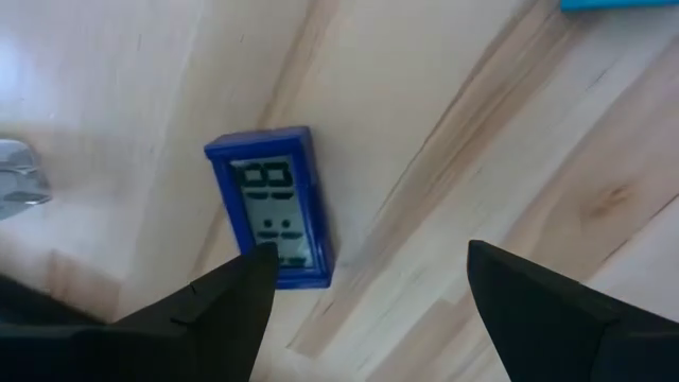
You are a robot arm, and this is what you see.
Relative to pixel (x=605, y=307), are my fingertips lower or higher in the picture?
Higher.
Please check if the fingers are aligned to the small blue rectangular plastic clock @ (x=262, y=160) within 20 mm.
no
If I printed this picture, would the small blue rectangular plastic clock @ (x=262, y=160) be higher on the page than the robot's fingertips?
Yes.
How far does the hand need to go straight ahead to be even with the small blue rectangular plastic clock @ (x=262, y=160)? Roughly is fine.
17 mm.
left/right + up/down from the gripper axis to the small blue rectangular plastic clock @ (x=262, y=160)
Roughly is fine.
37 mm left and 26 mm up.
